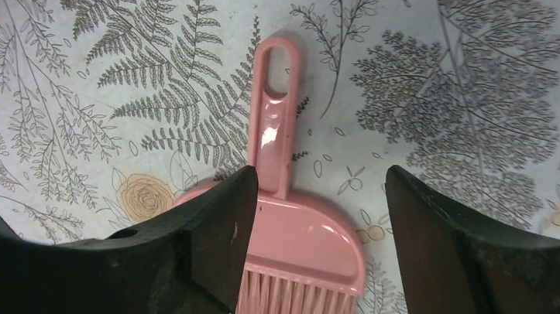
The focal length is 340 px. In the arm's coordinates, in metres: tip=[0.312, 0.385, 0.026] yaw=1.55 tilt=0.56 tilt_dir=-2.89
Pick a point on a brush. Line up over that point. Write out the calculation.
Brush: pixel (273, 121)
Going straight down, the gripper lands at: (328, 154)
Error right in the image ~ -0.027 m
Error up in the image ~ 0.017 m
Image right, in the arm's axes = (cos(yaw), sin(yaw)) = (cos(1.55), sin(1.55)) = (0.021, 1.000)
Image up, in the arm's axes = (-sin(yaw), cos(yaw)) = (-1.000, 0.021)
Move = error right * image right + error up * image up = -0.027 * (0.021, 1.000) + 0.017 * (-1.000, 0.021) = (-0.018, -0.027) m
Goal = tip + move = (0.312, 0.385) + (-0.018, -0.027) = (0.294, 0.358) m
Distance to move = sqrt((-0.018)**2 + (-0.027)**2) = 0.032 m
Lined up to begin with (within 0.02 m)? 0.032 >= 0.02, so no
